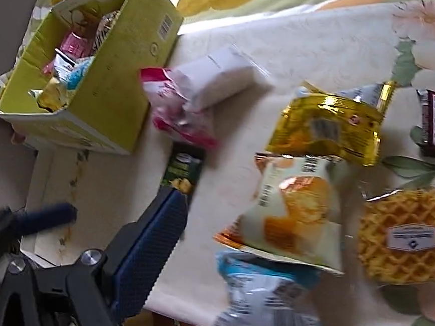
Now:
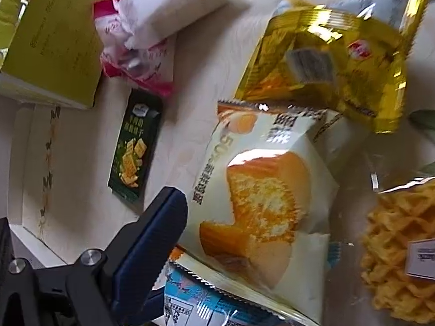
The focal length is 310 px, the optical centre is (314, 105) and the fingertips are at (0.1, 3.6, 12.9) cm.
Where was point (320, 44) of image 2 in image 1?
[330, 116]
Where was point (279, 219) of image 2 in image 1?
[313, 211]
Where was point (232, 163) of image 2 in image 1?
[282, 184]
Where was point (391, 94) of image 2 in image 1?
[372, 145]
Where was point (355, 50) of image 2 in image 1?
[352, 120]
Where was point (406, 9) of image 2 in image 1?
[380, 96]
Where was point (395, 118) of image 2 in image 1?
[374, 158]
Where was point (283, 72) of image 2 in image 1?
[305, 133]
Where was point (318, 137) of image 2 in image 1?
[331, 170]
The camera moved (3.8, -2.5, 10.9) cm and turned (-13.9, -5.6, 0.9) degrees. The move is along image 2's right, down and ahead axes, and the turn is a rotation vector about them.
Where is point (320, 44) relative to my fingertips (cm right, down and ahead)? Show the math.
Same point in image 1: (330, 116)
Lens distortion: small
Without the rotation = (330, 116) rotated by (13.9, 5.6, -0.9) degrees = (361, 39)
Shift in x = 361 - 320 = 41 px
Pixels from centre = 361 - 314 = 47 px
Depth = (focal length * move right - pixels from centre * move ahead) / shift = (310 * 3.8 - 47 * 10.9) / 41 = (1178 - 512.3) / 41 = 665.7 / 41 = 16.2 cm
Right of the camera = (x - centre x) * depth / focal length = (320 - 314) * 16.2 / 310 = 0.3 cm
Down from the camera = (y - centre y) * depth / focal length = (44 - 105) * 16.2 / 310 = -3.2 cm
Offset = (right, down, depth) - fingertips = (0.3, -3.2, 16.2) - (0.1, 3.6, 12.9) = (0.2, -6.8, 3.3) cm
Between the fingers? no
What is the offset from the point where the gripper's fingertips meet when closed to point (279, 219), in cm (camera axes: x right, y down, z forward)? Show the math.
Same point in image 1: (313, 211)
Lens distortion: small
Without the rotation = (313, 211) rotated by (13.9, 5.6, -0.9) degrees = (344, 132)
Shift in y = 132 - 219 = -87 px
Pixels from centre = 132 - 105 = 27 px
Depth = (focal length * move down - pixels from centre * move ahead) / shift = (310 * (-2.5) - 27 * 10.9) / (-87) = (-775 - 294.3) / (-87) = -1069.3 / (-87) = 12.3 cm
Right of the camera: about -1.5 cm
Down from the camera: about 4.8 cm
Offset = (right, down, depth) - fingertips = (-1.5, 4.8, 12.3) - (0.1, 3.6, 12.9) = (-1.6, 1.2, -0.6) cm
Between the fingers? yes
